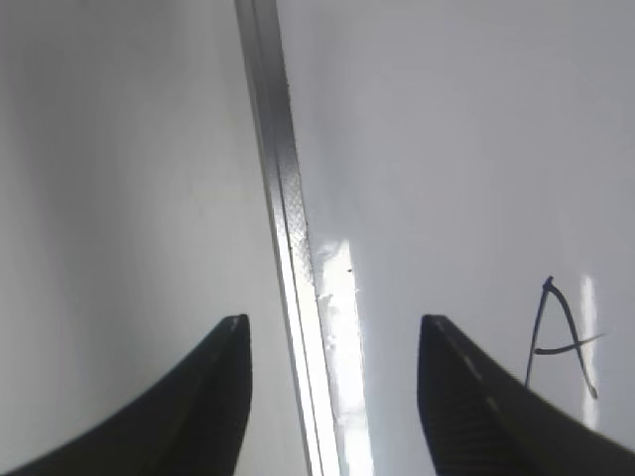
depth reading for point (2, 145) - 0.227 m
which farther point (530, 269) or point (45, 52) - point (530, 269)
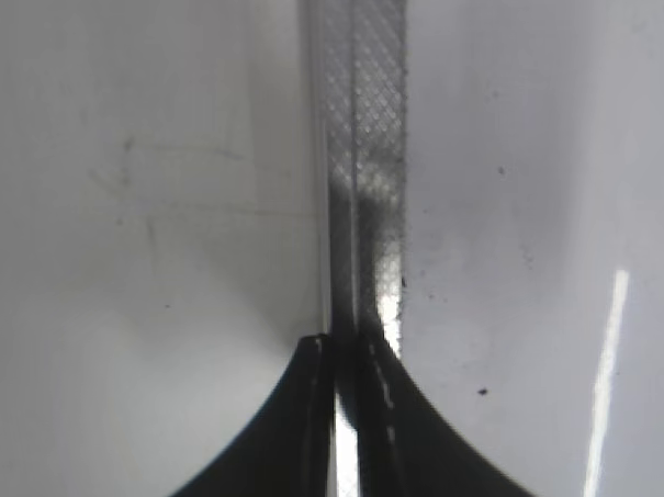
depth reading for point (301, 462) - 0.074 m
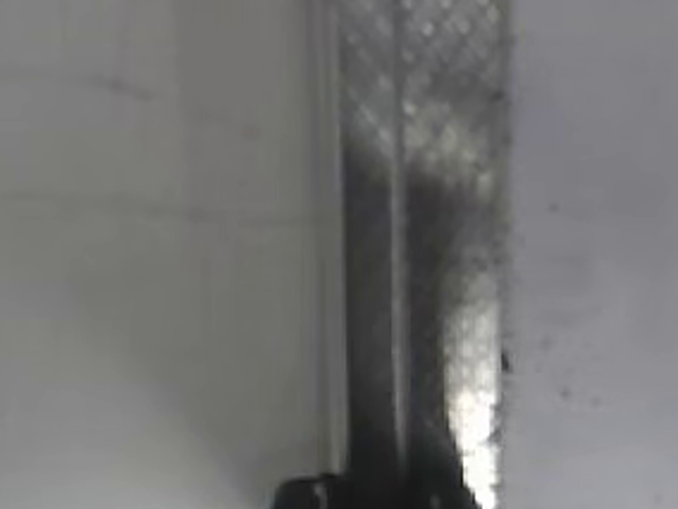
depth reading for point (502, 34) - 0.114 m
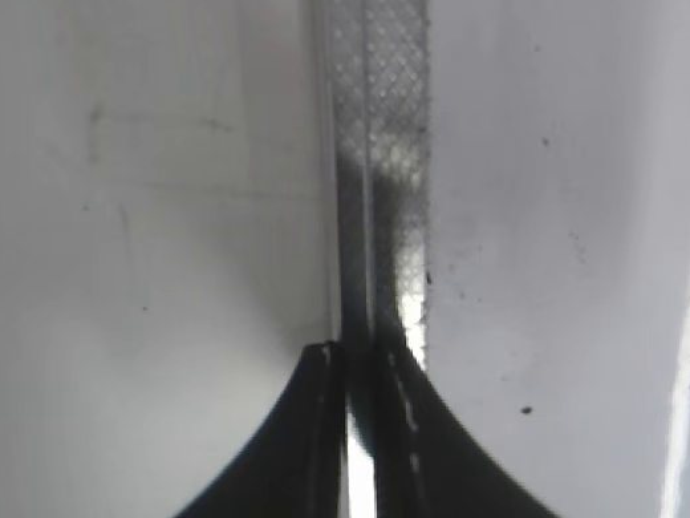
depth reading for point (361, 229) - 0.117 m
